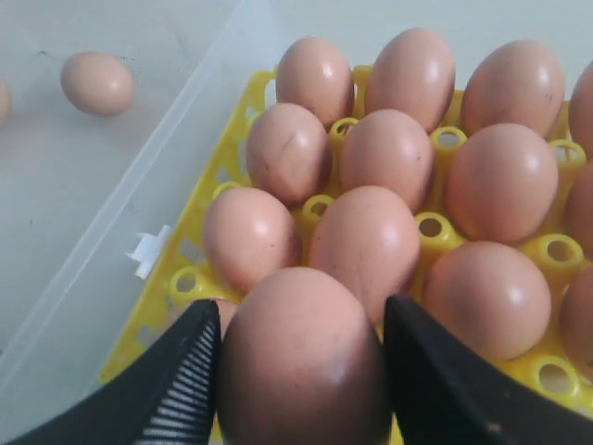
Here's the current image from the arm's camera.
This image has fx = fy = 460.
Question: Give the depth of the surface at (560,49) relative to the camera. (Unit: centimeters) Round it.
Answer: 29 centimeters

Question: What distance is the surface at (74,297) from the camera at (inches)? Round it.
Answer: 10 inches

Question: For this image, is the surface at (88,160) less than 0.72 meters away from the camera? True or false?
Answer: true

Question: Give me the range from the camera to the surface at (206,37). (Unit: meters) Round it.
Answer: 0.37 meters

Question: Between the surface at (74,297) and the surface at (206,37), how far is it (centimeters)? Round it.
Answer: 22 centimeters

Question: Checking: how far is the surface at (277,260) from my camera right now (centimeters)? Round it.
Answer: 19 centimeters

